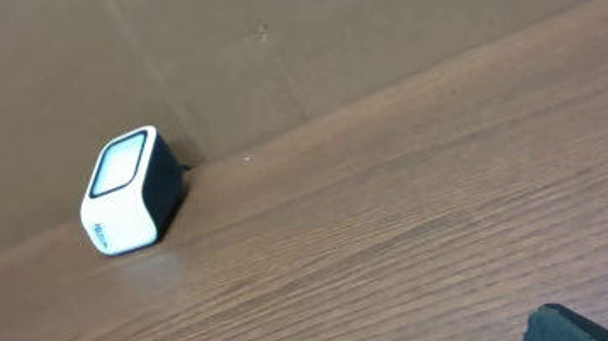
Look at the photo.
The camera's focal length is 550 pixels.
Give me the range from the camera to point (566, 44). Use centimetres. I'd say 51.4 centimetres.
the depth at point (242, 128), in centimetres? Depth: 67.8 centimetres.
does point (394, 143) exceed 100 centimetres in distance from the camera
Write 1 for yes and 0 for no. 0
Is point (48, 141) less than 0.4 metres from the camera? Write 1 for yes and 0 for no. 0
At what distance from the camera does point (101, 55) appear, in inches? 25.2 inches.
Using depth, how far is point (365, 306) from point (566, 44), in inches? The distance is about 12.6 inches.
